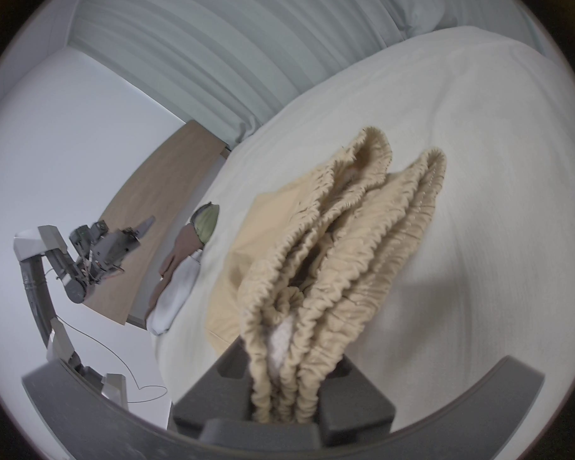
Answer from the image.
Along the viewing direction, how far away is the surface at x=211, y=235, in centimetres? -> It's about 47.9 cm away.
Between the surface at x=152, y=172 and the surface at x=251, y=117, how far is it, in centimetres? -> I get 81.3 cm.
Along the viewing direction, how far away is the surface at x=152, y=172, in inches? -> Looks like 32.8 in.
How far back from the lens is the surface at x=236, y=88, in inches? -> About 34.8 in.
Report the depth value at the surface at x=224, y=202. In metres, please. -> It's 0.567 m away.
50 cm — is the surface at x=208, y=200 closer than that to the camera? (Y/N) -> N
